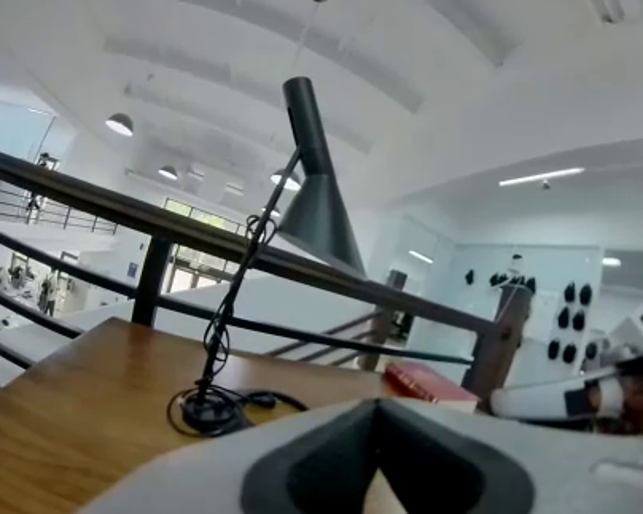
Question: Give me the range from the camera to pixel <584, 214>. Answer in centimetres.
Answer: 208.1 centimetres

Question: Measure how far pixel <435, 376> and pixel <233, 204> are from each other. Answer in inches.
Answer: 305.8 inches

